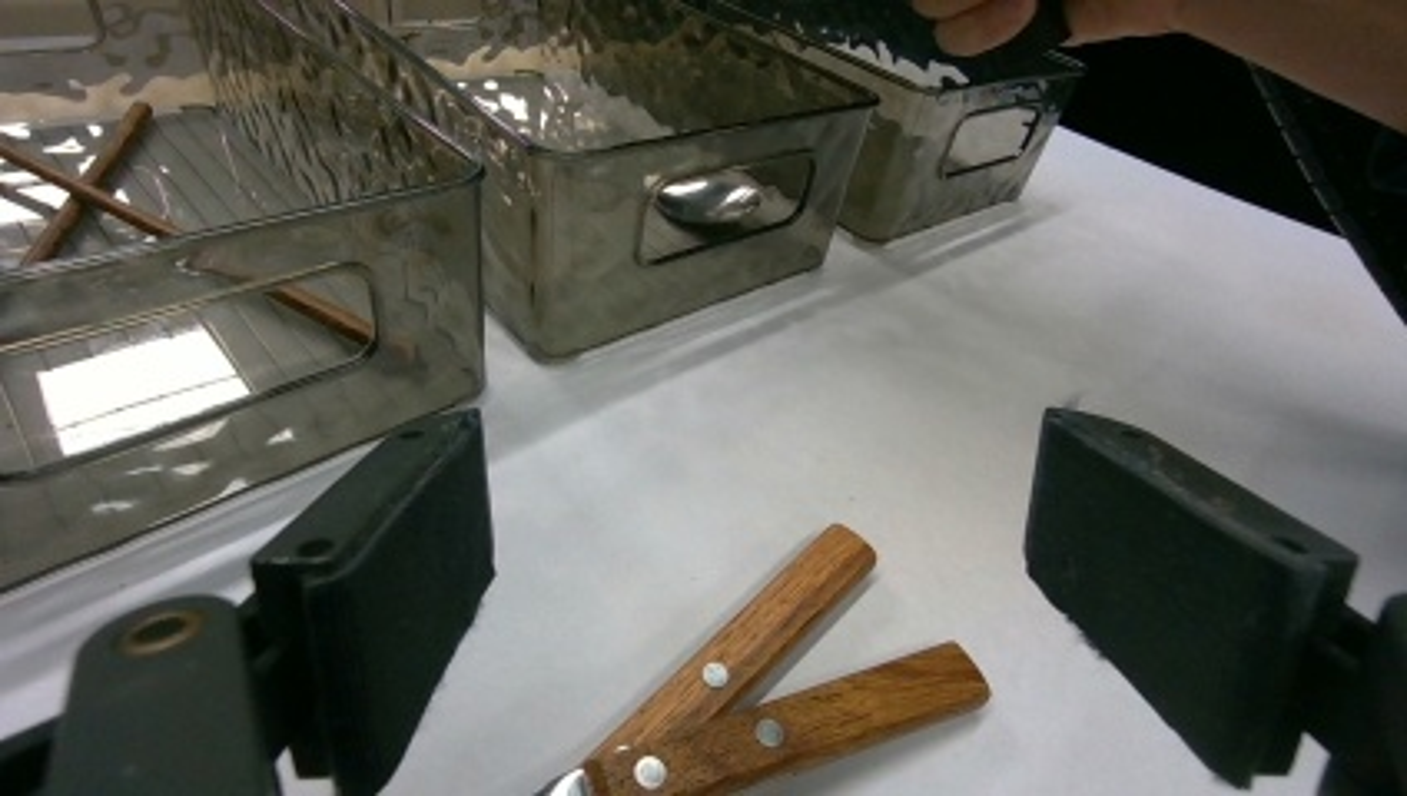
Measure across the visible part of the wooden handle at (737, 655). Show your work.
Physical size ≈ 1.4 cm
Edges: (716, 633), (759, 679)
Apparent size = √((759 − 716)² + (679 − 633)²) = 63 px
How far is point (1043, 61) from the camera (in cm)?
38.9
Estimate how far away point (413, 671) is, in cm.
7.5
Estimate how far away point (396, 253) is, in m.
0.177
